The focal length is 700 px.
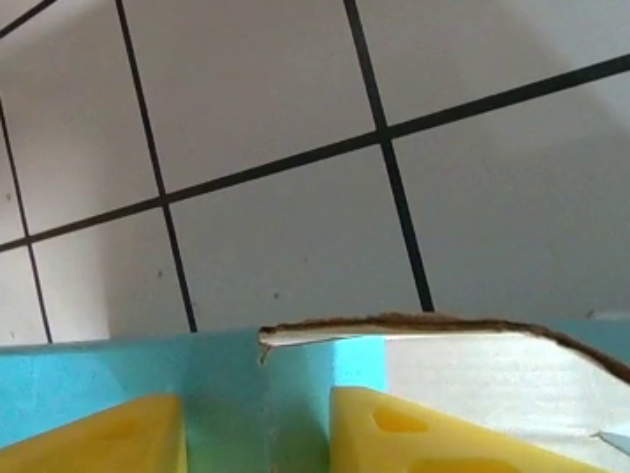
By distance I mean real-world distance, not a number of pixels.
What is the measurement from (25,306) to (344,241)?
0.630 feet

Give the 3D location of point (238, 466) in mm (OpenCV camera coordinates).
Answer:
(-10, 29, 90)

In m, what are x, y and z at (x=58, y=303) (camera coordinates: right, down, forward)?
(-0.120, 0.032, 0.320)

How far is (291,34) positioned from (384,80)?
38 millimetres

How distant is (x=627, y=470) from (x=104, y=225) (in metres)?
0.21

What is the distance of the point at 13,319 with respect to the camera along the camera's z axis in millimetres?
345

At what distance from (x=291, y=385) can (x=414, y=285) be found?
12.9cm

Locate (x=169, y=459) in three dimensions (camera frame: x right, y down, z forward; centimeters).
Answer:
(-1.6, 2.5, 7.9)

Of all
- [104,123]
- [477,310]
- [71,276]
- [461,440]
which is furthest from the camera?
[71,276]

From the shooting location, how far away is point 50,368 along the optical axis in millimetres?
116

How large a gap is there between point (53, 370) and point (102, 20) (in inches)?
7.75

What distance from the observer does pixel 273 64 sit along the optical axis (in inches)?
9.02

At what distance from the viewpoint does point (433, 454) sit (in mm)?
75

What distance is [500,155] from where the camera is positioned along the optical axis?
19.3cm

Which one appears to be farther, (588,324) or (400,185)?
(400,185)

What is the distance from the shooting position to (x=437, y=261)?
0.687 ft

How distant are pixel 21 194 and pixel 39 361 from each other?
0.23 metres

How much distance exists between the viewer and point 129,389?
0.10 metres

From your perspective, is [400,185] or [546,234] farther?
[400,185]

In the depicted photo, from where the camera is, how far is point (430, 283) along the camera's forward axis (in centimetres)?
21.2

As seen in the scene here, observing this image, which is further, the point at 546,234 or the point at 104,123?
the point at 104,123

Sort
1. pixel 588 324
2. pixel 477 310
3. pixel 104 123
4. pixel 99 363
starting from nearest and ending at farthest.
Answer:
pixel 99 363
pixel 588 324
pixel 477 310
pixel 104 123

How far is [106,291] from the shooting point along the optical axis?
0.979 feet
